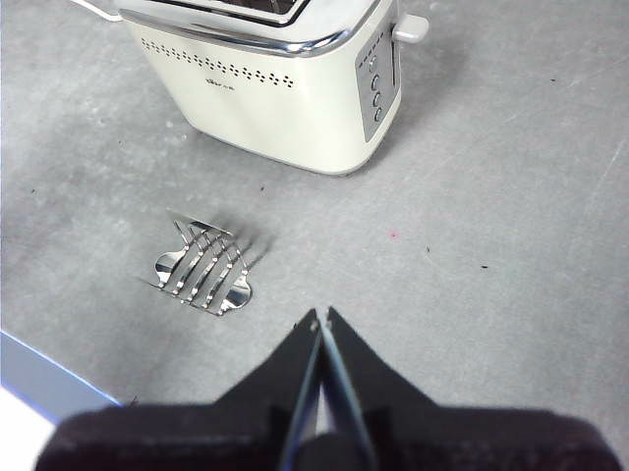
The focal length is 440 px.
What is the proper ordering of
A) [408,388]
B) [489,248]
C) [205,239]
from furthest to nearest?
[205,239]
[489,248]
[408,388]

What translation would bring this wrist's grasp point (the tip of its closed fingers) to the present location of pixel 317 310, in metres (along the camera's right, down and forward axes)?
(-0.005, 0.044, 0.299)

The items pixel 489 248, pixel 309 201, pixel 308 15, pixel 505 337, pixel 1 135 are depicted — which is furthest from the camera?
pixel 1 135

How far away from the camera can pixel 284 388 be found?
8.4cm

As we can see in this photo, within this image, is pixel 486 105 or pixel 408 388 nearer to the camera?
pixel 408 388

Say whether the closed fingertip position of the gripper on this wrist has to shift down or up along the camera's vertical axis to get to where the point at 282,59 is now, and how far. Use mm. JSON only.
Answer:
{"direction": "up", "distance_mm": 164}

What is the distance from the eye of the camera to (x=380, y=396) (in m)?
0.08

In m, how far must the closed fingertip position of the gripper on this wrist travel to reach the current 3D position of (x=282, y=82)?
0.29

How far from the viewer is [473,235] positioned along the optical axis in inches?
16.95

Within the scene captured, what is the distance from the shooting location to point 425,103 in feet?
1.69

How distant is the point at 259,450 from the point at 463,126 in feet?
1.61

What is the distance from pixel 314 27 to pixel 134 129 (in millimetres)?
340

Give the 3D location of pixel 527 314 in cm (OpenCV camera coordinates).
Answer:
(17.8, 7.0, 38.8)

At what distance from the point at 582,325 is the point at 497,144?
0.20m

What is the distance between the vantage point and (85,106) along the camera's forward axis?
61.1cm

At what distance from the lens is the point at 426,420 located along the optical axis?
56 mm

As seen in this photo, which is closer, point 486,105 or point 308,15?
point 308,15

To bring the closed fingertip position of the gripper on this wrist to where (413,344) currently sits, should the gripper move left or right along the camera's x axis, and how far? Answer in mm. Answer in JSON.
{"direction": "right", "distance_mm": 79}

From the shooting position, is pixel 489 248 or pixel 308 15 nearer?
pixel 308 15

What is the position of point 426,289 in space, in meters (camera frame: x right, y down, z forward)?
(0.097, 0.052, 0.413)

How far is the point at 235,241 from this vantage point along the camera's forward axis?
474 millimetres

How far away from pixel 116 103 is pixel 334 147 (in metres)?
0.35

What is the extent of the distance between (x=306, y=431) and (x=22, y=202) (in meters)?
0.59

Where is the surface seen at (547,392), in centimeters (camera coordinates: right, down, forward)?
(18.1, 12.7, 35.8)

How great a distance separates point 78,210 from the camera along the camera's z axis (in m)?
0.53

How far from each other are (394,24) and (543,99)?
210 mm

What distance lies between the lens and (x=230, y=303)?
0.44 metres
